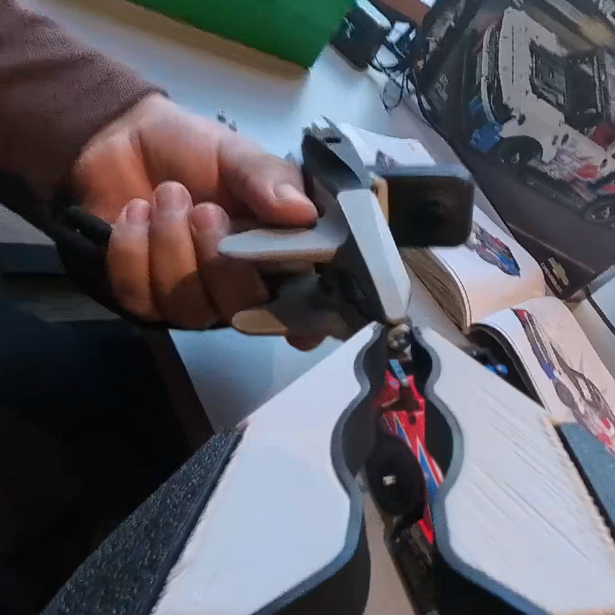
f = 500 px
In camera coordinates, pixel (346, 322) has a depth of 7 in.
Looking through the camera, the white table at (258, 93) is about 22 in away.
Relative to the camera, pixel (79, 96) sits at a depth of 11 in.
In this photo, of pixel (491, 601) and pixel (611, 59), the more distant one is pixel (611, 59).
The depth of pixel (70, 389) is 15 in.
Out of pixel (584, 527) and pixel (424, 565), the one further from the camera is pixel (424, 565).
